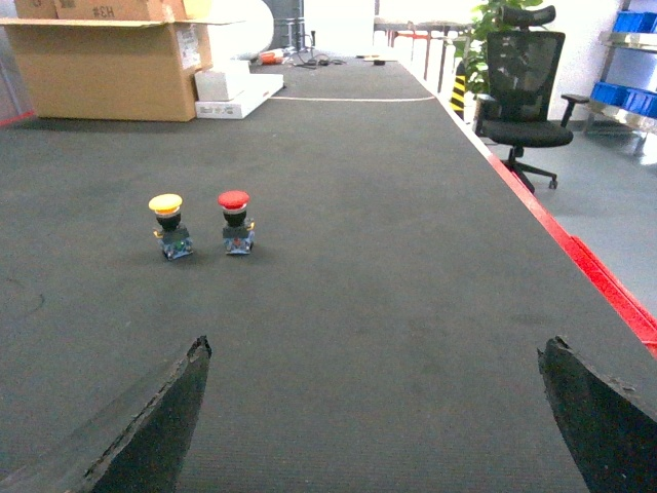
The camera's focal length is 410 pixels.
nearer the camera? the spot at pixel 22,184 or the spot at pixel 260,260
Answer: The spot at pixel 260,260
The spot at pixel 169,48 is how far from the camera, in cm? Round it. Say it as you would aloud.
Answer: One hundred six centimetres
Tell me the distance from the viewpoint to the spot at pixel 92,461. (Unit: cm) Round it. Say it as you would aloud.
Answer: Six centimetres
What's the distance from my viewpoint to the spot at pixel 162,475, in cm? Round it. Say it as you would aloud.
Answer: Eight centimetres
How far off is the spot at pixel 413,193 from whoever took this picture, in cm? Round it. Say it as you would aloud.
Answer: Seventy-five centimetres
